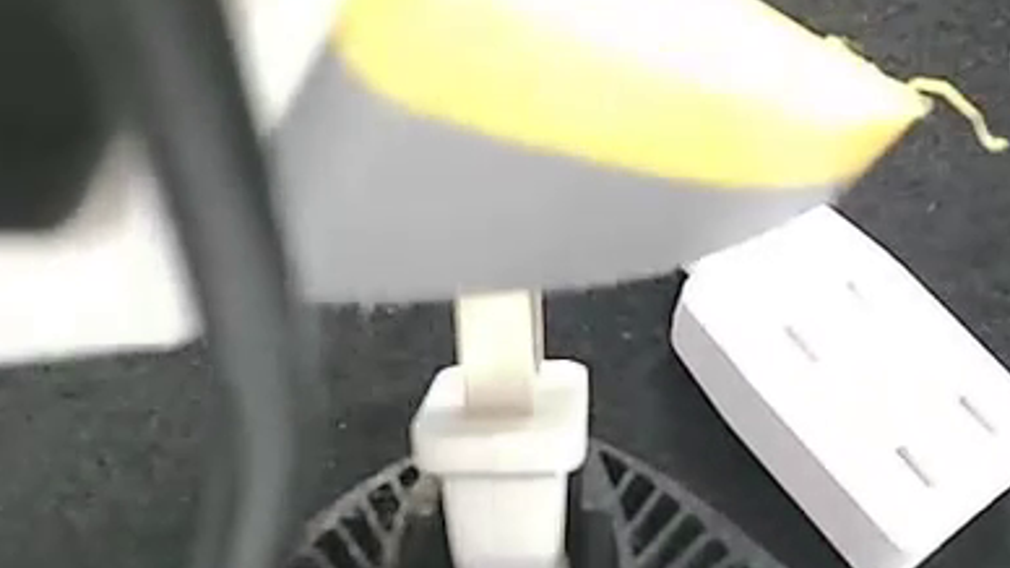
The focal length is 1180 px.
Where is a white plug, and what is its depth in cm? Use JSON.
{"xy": [844, 376], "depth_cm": 15.6}
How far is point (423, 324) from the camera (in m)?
0.175
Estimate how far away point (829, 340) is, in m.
0.158
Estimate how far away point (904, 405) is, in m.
0.155
